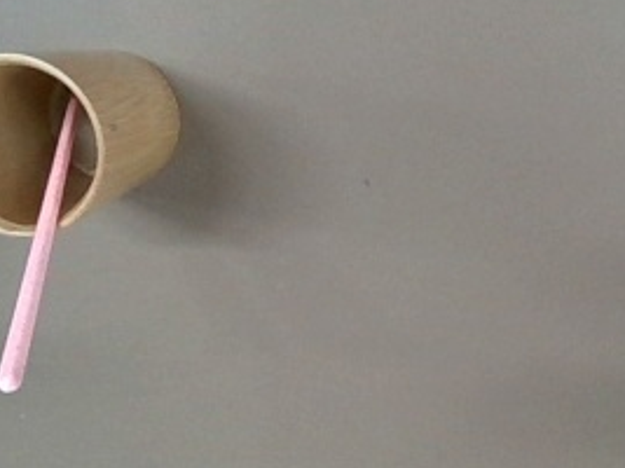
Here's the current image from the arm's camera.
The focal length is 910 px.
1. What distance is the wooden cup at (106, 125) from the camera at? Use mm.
About 425 mm
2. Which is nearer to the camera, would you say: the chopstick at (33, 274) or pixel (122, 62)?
The chopstick at (33, 274)
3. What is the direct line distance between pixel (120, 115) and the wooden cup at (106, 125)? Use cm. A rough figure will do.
About 2 cm
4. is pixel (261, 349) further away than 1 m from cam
No
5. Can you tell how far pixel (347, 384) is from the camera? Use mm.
About 562 mm
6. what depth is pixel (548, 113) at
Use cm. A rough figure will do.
About 51 cm
